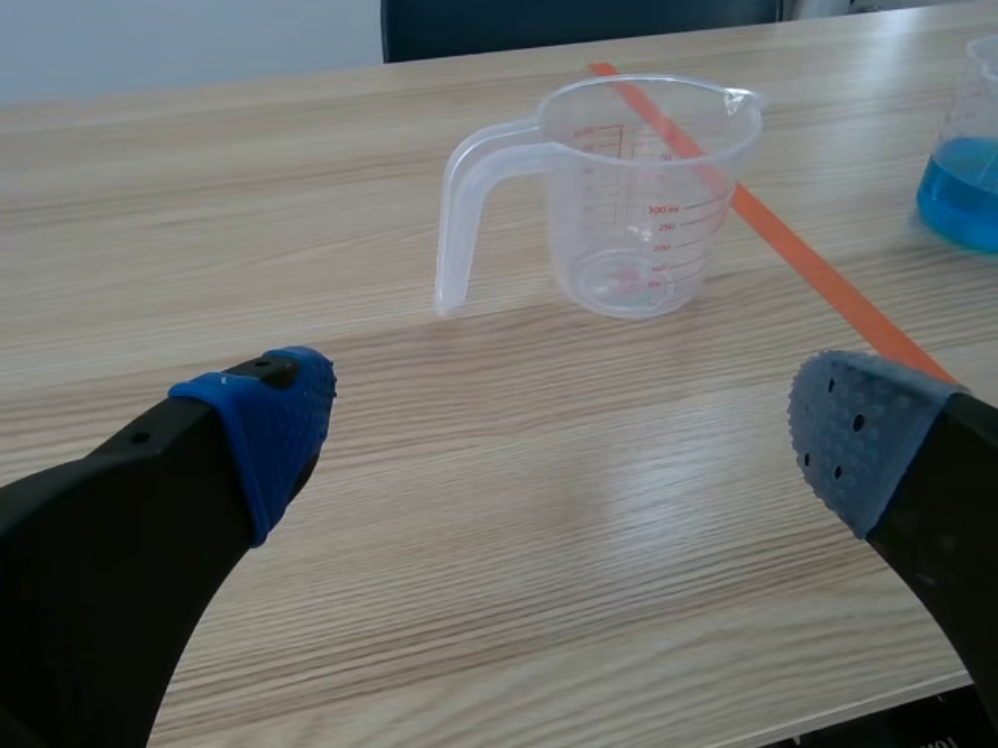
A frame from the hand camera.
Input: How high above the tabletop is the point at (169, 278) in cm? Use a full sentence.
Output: Relative to the tabletop, the height of the point at (169, 278) is 0.0cm.
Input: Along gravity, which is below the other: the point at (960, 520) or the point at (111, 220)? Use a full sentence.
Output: Of the point at (960, 520) and the point at (111, 220), the point at (111, 220) is lower.
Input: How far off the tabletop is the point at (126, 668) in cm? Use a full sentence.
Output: Relative to the tabletop, the height of the point at (126, 668) is 11.9cm.
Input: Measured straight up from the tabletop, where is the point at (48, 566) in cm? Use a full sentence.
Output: The point at (48, 566) is 13.6cm above the tabletop.
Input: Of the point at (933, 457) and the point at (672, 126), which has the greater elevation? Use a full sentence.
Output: The one that's higher is the point at (933, 457).
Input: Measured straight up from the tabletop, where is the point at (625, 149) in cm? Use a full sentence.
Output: The point at (625, 149) is 5.8cm above the tabletop.
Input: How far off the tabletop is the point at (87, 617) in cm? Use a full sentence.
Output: The point at (87, 617) is 12.8cm above the tabletop.
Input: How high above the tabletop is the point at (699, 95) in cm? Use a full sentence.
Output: The point at (699, 95) is 8.6cm above the tabletop.
